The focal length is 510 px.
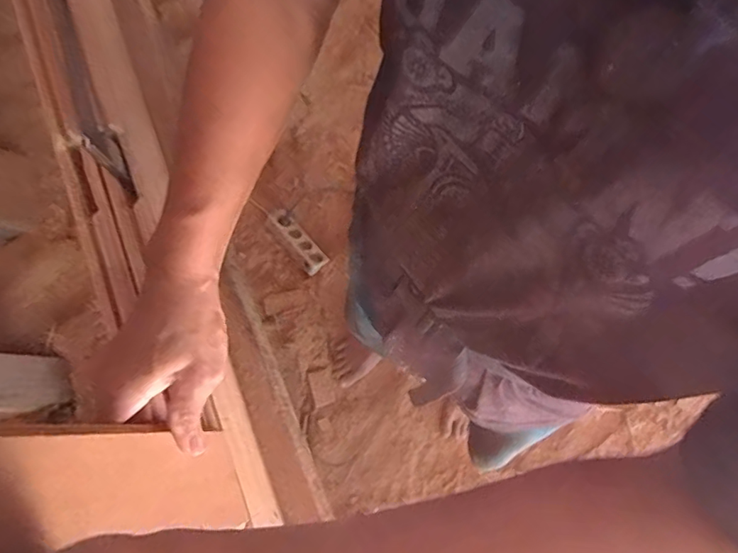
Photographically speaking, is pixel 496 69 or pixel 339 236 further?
pixel 339 236

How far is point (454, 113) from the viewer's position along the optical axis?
0.24 m

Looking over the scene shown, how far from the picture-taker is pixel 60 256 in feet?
4.25

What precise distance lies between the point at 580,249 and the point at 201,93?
0.900 ft

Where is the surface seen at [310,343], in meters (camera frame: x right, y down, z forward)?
(-0.142, 0.167, 1.294)

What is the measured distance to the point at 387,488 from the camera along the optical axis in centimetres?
120.1

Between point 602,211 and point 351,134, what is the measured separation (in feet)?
4.42

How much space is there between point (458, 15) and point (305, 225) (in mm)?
1212

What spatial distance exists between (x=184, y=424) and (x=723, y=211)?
0.36 meters

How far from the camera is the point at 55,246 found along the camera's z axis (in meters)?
1.30

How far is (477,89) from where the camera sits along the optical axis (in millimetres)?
223

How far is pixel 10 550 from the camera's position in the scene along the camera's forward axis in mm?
221

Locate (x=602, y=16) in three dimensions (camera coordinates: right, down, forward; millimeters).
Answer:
(75, -83, 157)

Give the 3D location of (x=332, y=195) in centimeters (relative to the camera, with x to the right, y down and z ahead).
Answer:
(-9.8, -22.4, 143.2)

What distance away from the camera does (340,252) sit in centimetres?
137.3

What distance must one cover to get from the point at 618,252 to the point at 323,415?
1.12 m

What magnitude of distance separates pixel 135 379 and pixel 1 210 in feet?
3.80

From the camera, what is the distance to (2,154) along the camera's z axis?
50.81 inches

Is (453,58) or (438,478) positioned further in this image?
(438,478)

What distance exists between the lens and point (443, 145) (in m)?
0.27

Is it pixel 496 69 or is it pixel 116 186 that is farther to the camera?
pixel 116 186

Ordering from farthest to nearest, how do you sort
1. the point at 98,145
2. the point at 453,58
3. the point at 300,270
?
1. the point at 300,270
2. the point at 98,145
3. the point at 453,58

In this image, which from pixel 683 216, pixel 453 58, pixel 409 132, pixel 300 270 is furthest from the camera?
pixel 300 270
